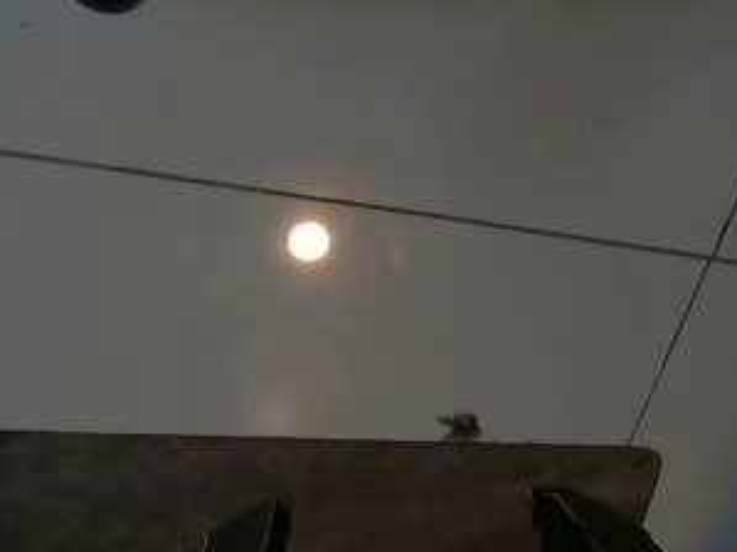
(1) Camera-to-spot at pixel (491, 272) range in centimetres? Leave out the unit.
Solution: 69.4
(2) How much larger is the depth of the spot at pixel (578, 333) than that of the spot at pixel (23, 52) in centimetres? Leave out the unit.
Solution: 13.3
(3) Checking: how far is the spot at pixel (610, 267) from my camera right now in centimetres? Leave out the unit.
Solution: 70.1
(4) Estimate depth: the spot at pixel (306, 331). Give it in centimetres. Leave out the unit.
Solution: 70.4
